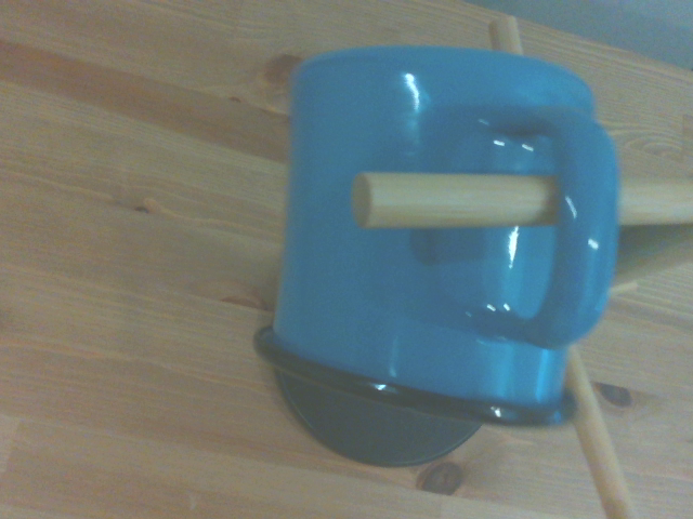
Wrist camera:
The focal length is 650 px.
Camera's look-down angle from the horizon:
71°
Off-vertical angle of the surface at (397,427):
82°
